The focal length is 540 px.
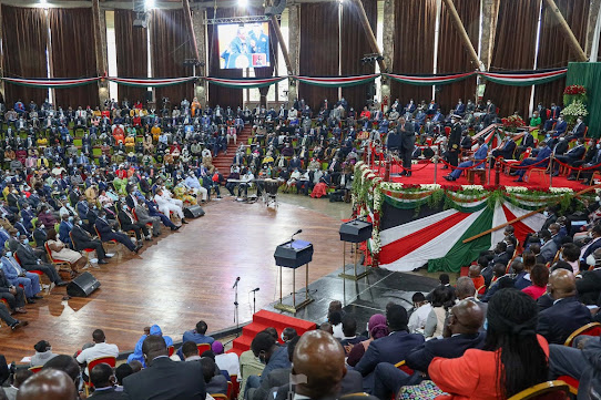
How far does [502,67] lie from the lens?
17.2 m

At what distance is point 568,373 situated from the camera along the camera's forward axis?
278cm

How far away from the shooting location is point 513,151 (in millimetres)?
11103

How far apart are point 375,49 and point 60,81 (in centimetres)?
1236

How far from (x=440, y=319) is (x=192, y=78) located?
781 inches

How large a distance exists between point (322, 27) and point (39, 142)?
37.8ft

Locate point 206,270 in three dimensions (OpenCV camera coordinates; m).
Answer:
(-1.65, 1.25, 9.38)

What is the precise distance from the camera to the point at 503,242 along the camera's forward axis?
7.47 metres

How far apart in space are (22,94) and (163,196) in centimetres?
1251

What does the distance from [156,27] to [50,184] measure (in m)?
11.8

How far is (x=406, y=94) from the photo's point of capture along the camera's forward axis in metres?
20.4

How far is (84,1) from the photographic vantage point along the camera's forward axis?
73.2ft

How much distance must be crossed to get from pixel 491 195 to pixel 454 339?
673cm

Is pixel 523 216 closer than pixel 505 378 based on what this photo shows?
No

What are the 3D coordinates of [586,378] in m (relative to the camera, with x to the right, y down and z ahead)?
(1.38, 0.87, 2.58)

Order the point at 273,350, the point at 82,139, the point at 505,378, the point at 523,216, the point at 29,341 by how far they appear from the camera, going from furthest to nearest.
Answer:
the point at 82,139 → the point at 523,216 → the point at 29,341 → the point at 273,350 → the point at 505,378

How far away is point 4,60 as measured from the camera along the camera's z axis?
21339mm

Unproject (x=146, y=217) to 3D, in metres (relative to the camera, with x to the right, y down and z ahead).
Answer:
(-3.30, 0.39, 11.47)

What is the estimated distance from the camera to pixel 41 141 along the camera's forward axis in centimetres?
1812

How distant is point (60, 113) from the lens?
66.2ft

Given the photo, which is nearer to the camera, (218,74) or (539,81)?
(539,81)

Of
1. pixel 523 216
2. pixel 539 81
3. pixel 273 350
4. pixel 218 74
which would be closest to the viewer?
pixel 273 350

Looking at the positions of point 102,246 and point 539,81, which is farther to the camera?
point 539,81
